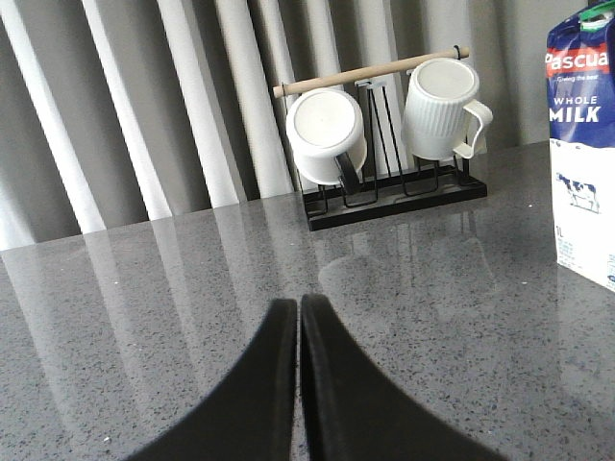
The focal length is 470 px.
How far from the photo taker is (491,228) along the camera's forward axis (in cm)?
49.0

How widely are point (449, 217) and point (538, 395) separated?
0.291m

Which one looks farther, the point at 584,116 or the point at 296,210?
the point at 296,210

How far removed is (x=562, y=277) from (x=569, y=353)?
10.0 cm

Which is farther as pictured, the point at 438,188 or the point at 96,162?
the point at 96,162

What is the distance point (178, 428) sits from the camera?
0.065 meters

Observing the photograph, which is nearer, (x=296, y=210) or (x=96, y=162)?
(x=296, y=210)

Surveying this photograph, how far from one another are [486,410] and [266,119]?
562 millimetres

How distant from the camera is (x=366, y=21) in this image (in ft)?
2.334

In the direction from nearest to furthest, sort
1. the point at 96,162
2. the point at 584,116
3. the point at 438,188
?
the point at 584,116
the point at 438,188
the point at 96,162

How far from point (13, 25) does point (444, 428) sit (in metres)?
0.807

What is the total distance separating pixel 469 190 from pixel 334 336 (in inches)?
20.82

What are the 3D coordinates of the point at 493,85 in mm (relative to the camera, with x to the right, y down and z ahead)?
(297, -198, 760)

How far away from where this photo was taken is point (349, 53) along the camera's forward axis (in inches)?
28.93

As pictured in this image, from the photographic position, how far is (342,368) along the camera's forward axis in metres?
0.079

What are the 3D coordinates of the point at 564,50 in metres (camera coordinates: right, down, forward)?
(0.176, -0.109, 0.326)

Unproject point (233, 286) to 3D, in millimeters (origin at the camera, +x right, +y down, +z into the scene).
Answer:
(-74, 78, 474)

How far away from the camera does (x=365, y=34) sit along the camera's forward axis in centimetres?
71.9

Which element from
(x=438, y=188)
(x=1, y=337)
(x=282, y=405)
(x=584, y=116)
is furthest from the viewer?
(x=438, y=188)

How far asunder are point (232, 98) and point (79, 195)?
0.952 ft

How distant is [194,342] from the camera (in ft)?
1.270

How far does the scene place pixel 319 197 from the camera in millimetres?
672

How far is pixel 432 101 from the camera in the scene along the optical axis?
0.521 m
